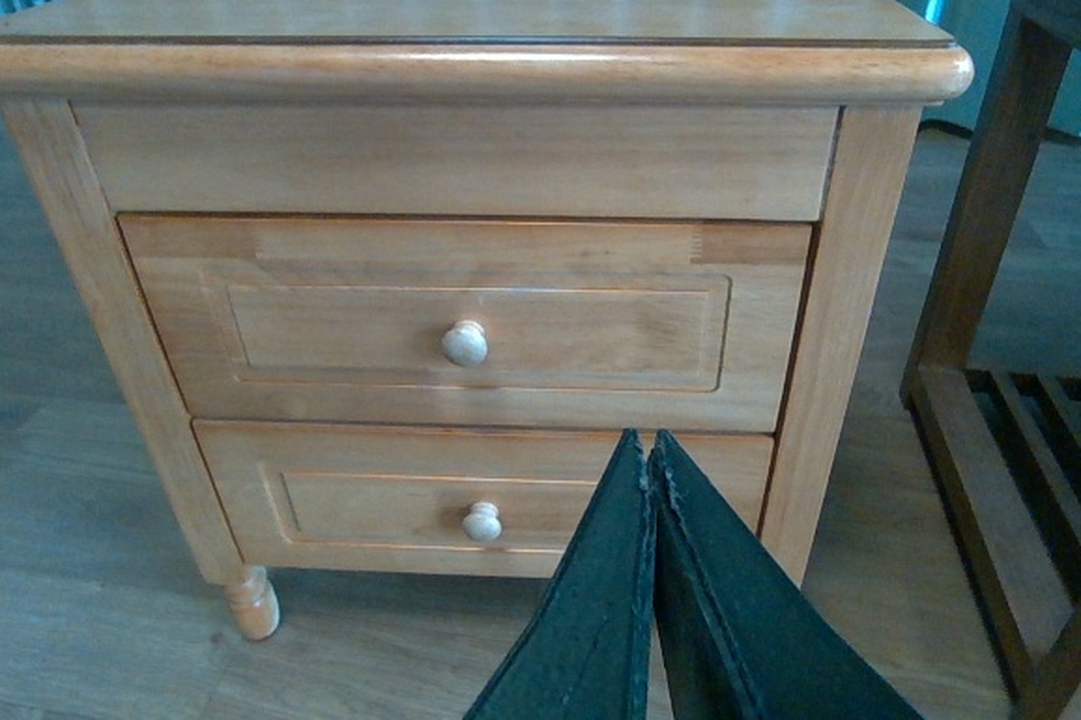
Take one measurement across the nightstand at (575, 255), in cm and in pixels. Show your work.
Actual span ≈ 44.2 cm
Edges: (87, 306), (892, 222)
Apparent span = sqrt((892 - 87)^2 + (306 - 222)^2) = 809 px
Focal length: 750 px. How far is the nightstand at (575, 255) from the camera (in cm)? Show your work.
Distance = focal length * actual span / apparent span = 750 * 44.2 / 809 = 41.0 cm
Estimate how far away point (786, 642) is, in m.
0.063
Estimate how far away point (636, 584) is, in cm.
7.0
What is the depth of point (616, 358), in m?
0.426
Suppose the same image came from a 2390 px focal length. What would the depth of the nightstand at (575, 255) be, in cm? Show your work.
Distance = focal length * actual span / apparent span = 2390 * 44.2 / 809 = 130.6 cm
